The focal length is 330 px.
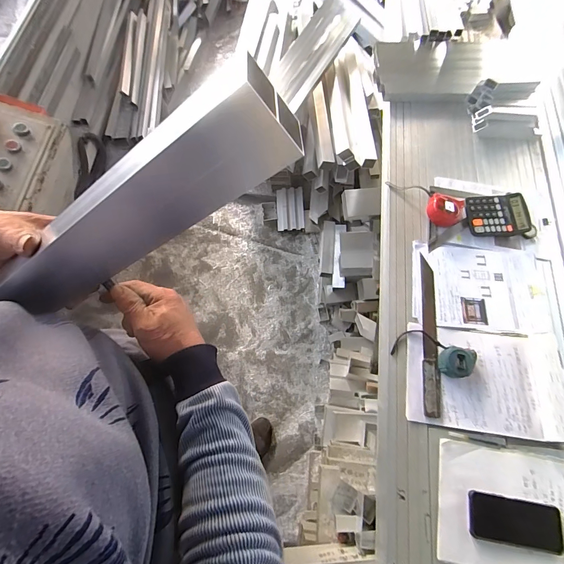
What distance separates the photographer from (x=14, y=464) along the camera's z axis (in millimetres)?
159

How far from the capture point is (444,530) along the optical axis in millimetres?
607

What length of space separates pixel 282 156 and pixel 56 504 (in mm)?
229

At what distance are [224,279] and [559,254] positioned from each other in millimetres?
1120

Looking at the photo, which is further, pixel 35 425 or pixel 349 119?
pixel 349 119

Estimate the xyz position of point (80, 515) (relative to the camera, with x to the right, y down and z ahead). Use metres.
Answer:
(-0.102, 0.118, 0.165)

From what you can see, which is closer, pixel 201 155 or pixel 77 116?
pixel 201 155

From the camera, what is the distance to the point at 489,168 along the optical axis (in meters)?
0.914

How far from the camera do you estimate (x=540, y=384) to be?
678 millimetres

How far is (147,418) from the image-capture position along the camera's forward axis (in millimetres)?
321

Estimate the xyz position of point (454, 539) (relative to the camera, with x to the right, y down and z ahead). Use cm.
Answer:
(31.8, 47.3, 60.2)

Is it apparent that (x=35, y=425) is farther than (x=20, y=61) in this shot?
No

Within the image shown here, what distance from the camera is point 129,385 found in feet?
1.107

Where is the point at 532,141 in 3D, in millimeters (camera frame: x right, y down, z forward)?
(714, -400, 932)

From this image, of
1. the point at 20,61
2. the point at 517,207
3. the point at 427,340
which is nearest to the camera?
the point at 427,340

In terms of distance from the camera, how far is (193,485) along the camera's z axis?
0.323 metres

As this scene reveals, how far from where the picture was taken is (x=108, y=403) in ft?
0.848

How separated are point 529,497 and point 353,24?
68.57 inches

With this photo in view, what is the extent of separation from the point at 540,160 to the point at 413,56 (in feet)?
1.623

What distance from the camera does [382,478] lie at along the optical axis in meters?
0.675

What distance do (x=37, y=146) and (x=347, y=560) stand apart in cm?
115.6

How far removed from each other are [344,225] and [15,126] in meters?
1.072

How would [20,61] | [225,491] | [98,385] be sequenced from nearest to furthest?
[98,385] < [225,491] < [20,61]
